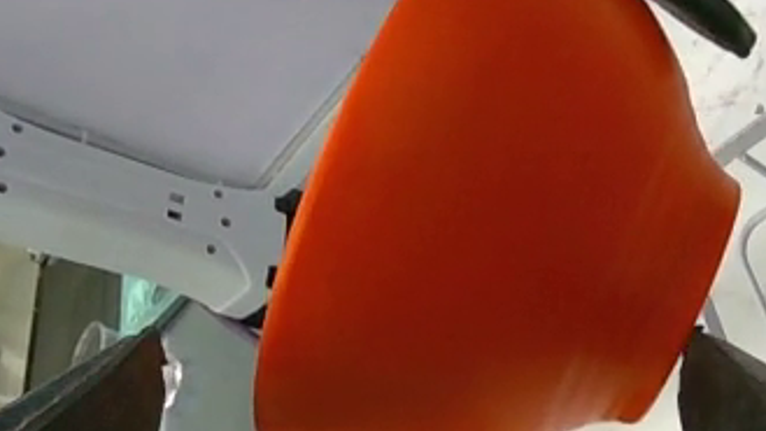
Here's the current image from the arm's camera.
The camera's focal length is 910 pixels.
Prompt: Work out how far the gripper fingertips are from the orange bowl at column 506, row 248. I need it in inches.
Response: 1.2 inches

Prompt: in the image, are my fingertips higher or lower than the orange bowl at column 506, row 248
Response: lower

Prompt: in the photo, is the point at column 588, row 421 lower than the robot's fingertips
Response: yes

